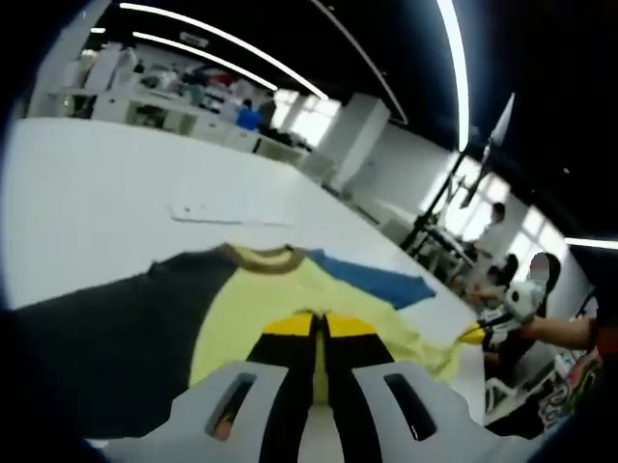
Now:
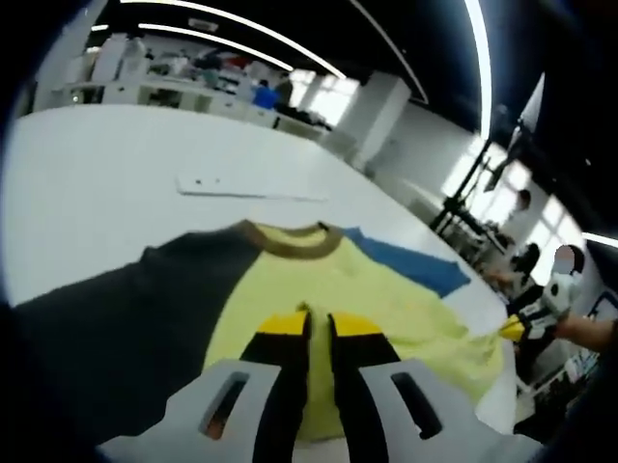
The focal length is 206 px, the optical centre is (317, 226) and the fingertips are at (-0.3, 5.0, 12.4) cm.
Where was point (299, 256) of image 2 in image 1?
[268, 272]
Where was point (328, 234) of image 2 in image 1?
[293, 255]
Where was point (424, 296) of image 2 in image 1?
[379, 308]
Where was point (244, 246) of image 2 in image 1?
[224, 263]
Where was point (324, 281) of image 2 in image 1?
[289, 294]
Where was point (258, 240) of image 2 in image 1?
[236, 259]
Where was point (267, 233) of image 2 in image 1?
[243, 254]
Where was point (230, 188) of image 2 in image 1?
[214, 215]
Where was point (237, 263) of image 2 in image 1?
[216, 277]
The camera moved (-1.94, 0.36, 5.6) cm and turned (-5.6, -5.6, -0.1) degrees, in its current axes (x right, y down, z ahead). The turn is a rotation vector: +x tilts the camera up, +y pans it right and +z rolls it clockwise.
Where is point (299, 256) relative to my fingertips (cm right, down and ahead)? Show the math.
Match in image 1: (268, 272)
Lens distortion: too large to triangulate
Depth by eye: about 20.6 cm
Right of the camera = (x - centre x) * depth / focal length = (299 - 317) * 20.6 / 206 = -1.8 cm
Down from the camera = (y - centre y) * depth / focal length = (256 - 226) * 20.6 / 206 = 3.0 cm
From the fingertips = (right, down, depth) - fingertips = (-1.8, 3.0, 20.6) - (-0.3, 5.0, 12.4) = (-1.5, -2.0, 8.2) cm
If I closed now, would that point be between the fingertips? no
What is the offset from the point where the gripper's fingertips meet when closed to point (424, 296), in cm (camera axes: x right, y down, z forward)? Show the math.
Match in image 1: (379, 308)
Lens distortion: too large to triangulate
Depth by eye: about 24.9 cm
Right of the camera: about 15.1 cm
Down from the camera: about 9.9 cm
From the fingertips = (right, down, depth) - fingertips = (15.1, 9.9, 24.9) - (-0.3, 5.0, 12.4) = (15.4, 4.9, 12.5) cm
If I closed now, would that point be between the fingertips? no
